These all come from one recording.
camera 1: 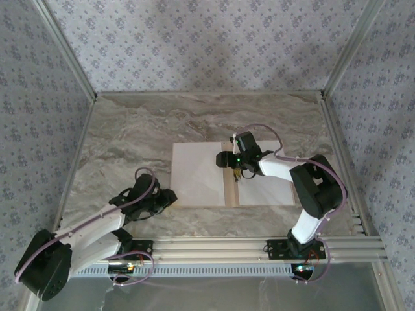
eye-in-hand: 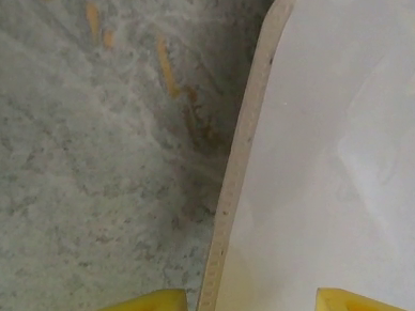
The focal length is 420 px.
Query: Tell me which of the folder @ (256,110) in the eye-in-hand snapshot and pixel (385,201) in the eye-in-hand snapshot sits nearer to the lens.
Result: The folder @ (256,110) in the eye-in-hand snapshot is the nearer one.
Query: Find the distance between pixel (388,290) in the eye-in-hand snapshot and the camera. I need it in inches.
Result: It's 6.5 inches away.
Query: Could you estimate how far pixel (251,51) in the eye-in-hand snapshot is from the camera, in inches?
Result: I'd say 3.8 inches.
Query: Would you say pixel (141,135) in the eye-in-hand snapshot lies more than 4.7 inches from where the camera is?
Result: No.
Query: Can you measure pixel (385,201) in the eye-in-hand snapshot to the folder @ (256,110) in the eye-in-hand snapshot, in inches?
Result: Best guess: 2.9 inches.
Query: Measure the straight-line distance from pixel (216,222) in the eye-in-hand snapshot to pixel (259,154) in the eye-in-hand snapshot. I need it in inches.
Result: The distance is about 0.8 inches.
